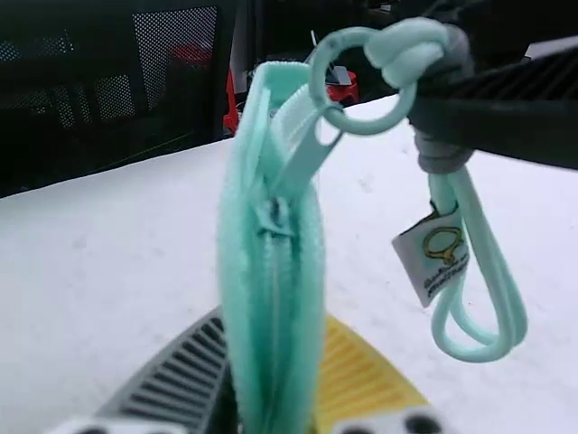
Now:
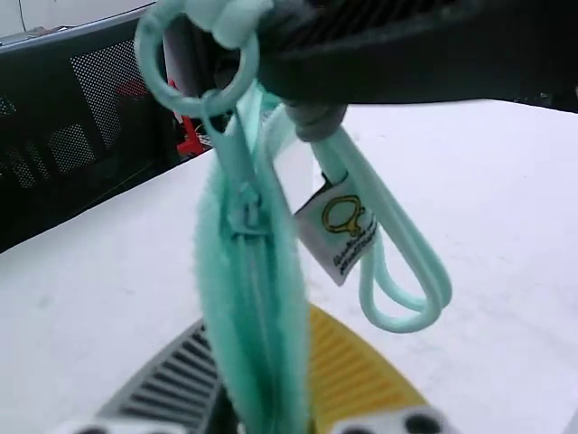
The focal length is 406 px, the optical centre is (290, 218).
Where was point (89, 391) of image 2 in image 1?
[100, 335]
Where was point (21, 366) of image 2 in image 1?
[38, 298]
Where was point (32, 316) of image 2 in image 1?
[55, 253]
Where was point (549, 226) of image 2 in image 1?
out of view
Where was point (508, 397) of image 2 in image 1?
out of view
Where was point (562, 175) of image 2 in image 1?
out of view
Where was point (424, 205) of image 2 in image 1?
hidden
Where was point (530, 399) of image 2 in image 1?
out of view
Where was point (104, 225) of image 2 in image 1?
[136, 180]
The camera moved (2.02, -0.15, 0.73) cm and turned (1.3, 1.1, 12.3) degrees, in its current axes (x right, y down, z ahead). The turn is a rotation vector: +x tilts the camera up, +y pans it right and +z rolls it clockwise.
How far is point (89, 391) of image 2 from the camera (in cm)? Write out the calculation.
Same point in image 1: (100, 335)
Lens distortion: small
Without the rotation = (100, 335) rotated by (-1.3, -1.1, -12.3) degrees = (120, 385)
Parallax in x = 120 - 89 = 31 px
Pixels from centre = 120 - 290 = -170 px
Depth = (focal length * move right - pixels from centre * move ahead) / parallax = (406 * 2.02 - (-170) * 0.73) / 31 = (820.12 - (-124.1)) / 31 = 944.22 / 31 = 30.5 cm
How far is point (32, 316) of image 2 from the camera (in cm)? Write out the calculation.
Same point in image 1: (55, 253)
Lens distortion: small
Without the rotation = (55, 253) rotated by (-1.3, -1.1, -12.3) degrees = (58, 314)
Parallax in x = 58 - 32 = 26 px
Pixels from centre = 58 - 290 = -232 px
Depth = (focal length * move right - pixels from centre * move ahead) / parallax = (406 * 2.02 - (-232) * 0.73) / 26 = (820.12 - (-169.36)) / 26 = 989.48 / 26 = 38.1 cm
